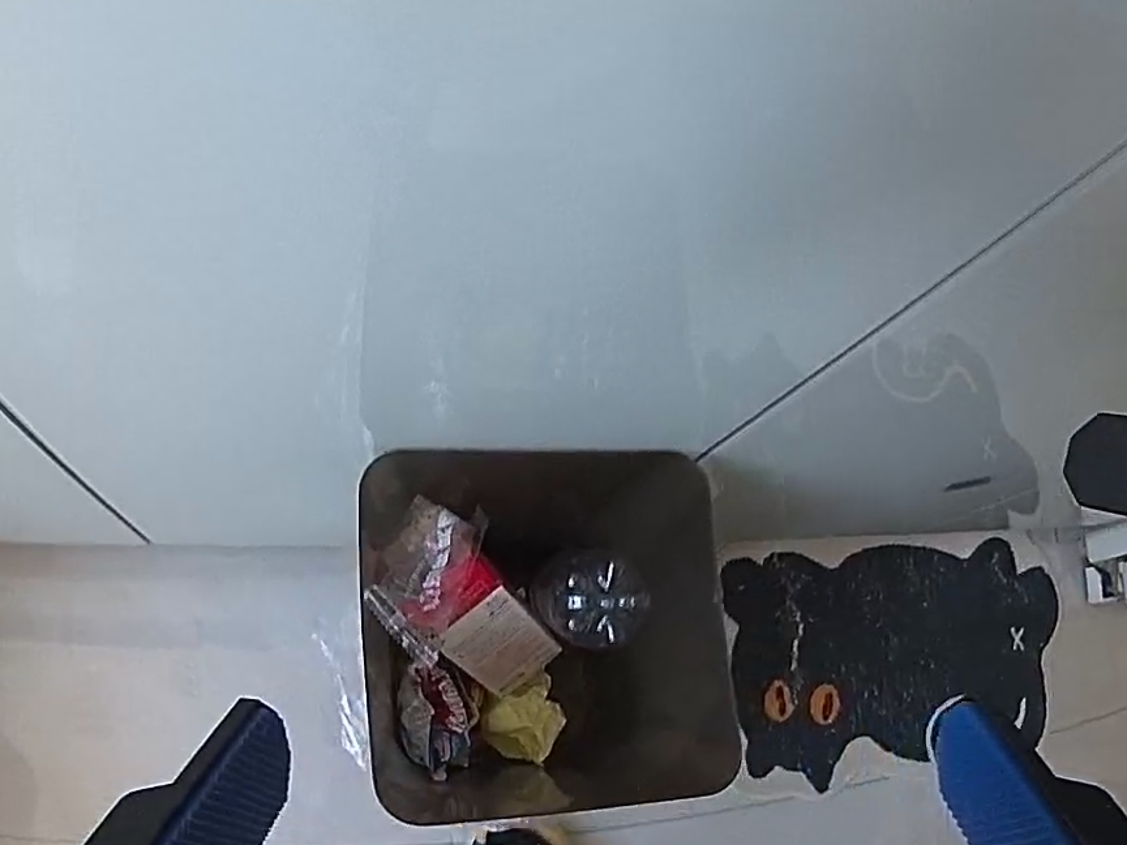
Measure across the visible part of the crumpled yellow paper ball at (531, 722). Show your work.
Real size ≈ 5.9 cm
Edges: (488, 744), (561, 708)
Size in the image = sqrt((561 - 488)^2 + (744 - 708)^2) = 81 px
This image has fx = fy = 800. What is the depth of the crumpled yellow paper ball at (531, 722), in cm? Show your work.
Distance = focal length * real size / size in the image = 800 * 5.9 / 81 = 58.3 cm
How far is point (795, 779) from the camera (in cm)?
82.9
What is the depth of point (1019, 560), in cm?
101.1
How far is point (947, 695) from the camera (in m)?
0.92
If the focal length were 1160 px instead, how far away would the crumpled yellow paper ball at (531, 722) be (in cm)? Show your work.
Distance = focal length * real size / size in the image = 1160 * 5.9 / 81 = 84.5 cm
